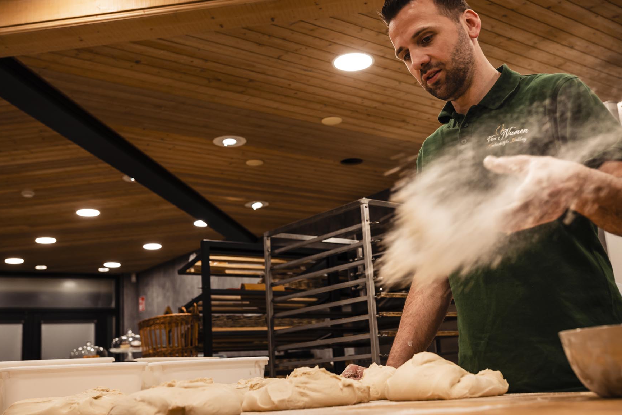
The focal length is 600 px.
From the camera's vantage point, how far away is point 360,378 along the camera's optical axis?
164 cm

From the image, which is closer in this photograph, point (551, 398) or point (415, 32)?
point (551, 398)

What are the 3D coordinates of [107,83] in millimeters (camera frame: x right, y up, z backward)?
(-1408, 857, -4236)

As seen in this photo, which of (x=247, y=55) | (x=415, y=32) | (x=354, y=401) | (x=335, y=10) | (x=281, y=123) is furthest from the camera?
(x=281, y=123)

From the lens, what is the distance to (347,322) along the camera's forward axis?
410 cm

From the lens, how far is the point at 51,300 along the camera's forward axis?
11151mm

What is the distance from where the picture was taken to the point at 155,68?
408cm

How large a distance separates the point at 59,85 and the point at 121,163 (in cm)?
126

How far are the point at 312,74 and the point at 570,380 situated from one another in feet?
10.6

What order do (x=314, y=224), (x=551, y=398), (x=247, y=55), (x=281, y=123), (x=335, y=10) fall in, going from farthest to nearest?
(x=314, y=224) → (x=281, y=123) → (x=247, y=55) → (x=335, y=10) → (x=551, y=398)

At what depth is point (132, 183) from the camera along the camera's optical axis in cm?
646

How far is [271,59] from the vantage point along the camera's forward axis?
4.07 meters

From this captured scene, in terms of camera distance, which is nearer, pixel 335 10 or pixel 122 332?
pixel 335 10

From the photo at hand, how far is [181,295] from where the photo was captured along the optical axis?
1040cm

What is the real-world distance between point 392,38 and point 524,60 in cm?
284

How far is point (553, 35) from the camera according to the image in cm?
397

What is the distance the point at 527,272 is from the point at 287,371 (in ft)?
14.2

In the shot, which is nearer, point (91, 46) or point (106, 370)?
point (106, 370)

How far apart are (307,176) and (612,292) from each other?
502cm

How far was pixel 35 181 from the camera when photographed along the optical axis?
20.4ft

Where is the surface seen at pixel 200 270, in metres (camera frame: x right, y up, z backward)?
(-1.04, -0.60, -5.73)

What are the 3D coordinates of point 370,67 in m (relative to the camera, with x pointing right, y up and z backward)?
(0.42, 0.98, -4.24)

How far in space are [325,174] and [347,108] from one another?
1569 millimetres
